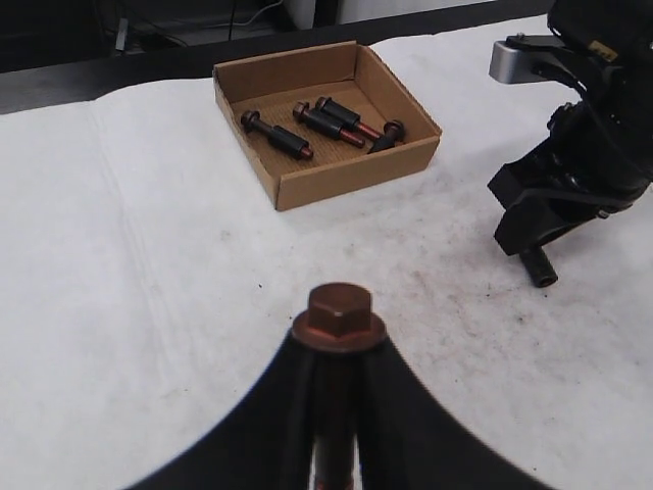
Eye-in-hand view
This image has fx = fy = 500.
From this vantage point, how far off is pixel [423, 429] (centimetres)? Leave out the unit.

7.5

I want the one farther from the camera, pixel [8, 335] or the bolt located at [337, 315].

pixel [8, 335]

How long would a straight line from pixel [225, 434] to pixel [379, 431] be (centimetres)? Leave out the unit.

2.4

Estimate how far from the lens pixel [225, 434] is. [centimetres] Leave out the unit.

7.3

Pixel [365, 356] is how far from the camera (centimetres)? Leave out the unit.

10.0

Estimate the distance from the camera to pixel [297, 217]. [centimetres] Leave out the unit.

40.8

Of pixel [559, 201] and pixel [379, 431], is the latter farther from the camera? (Y/N)

N

